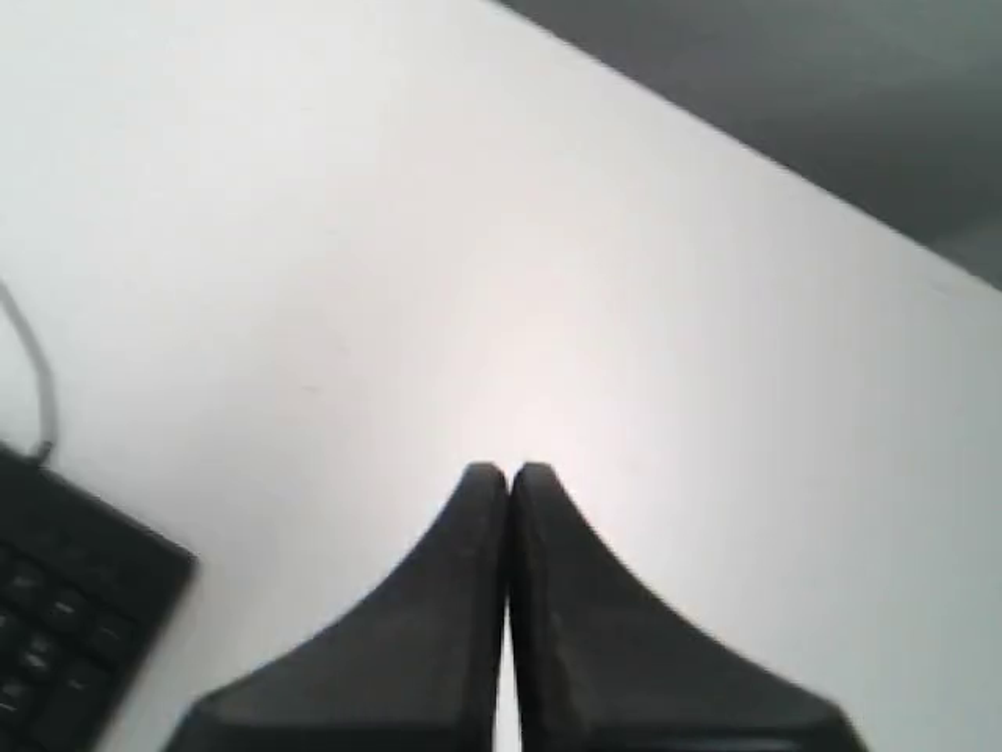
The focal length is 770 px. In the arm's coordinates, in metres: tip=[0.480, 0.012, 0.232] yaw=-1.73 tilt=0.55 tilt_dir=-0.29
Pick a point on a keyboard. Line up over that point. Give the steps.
Keyboard: pixel (91, 583)
Where the gripper would land: (448, 513)
Error right in the image ~ -0.145 m
Error up in the image ~ -0.027 m
Image right, in the arm's axes = (cos(yaw), sin(yaw)) = (cos(-1.73), sin(-1.73)) = (-0.159, -0.987)
Image up, in the arm's axes = (-sin(yaw), cos(yaw)) = (0.987, -0.159)
Move = error right * image right + error up * image up = -0.145 * (-0.159, -0.987) + (-0.027) * (0.987, -0.159) = (-0.004, 0.147) m
Goal = tip + move = (0.480, 0.012) + (-0.004, 0.147) = (0.476, 0.159) m
Distance to move = sqrt((-0.004)**2 + 0.147**2) = 0.147 m
Lined up to begin with (within 0.02 m)? 0.147 >= 0.02, so no
